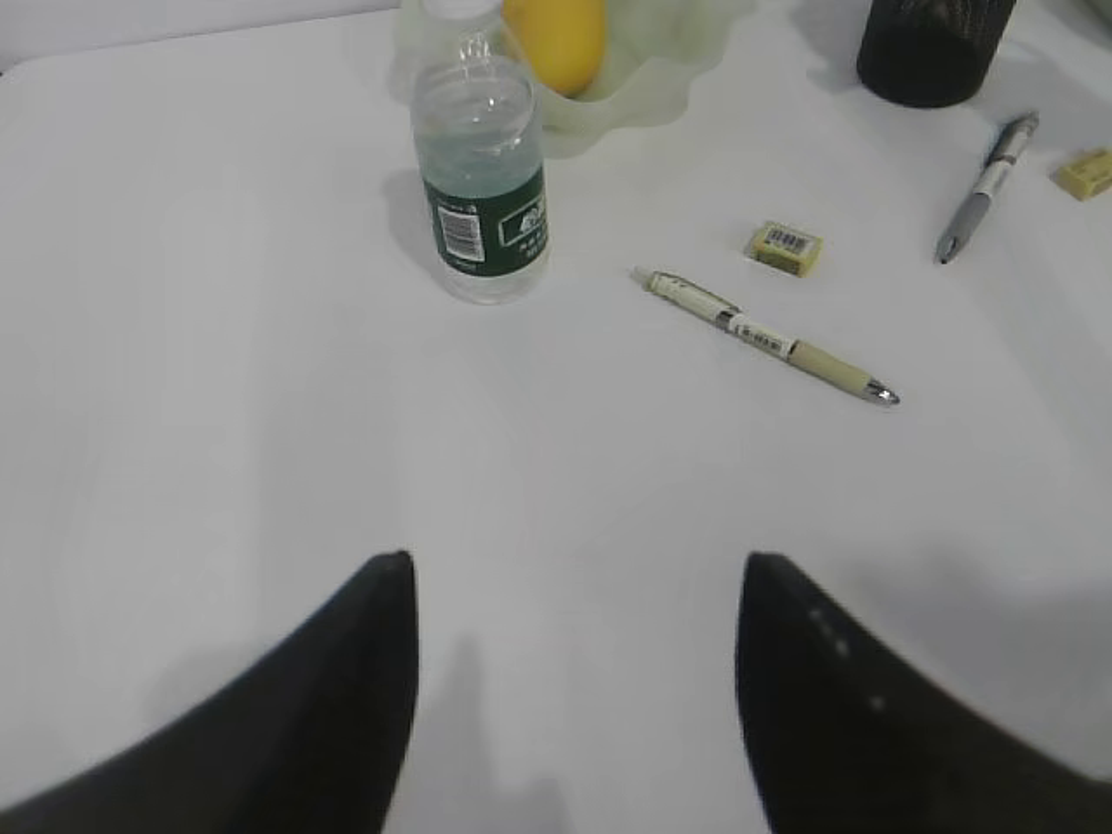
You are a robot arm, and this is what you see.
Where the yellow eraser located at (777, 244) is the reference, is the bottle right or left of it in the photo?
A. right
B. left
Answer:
B. left
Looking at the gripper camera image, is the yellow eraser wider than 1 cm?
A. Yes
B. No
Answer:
A. Yes
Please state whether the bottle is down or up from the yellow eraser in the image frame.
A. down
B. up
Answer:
B. up
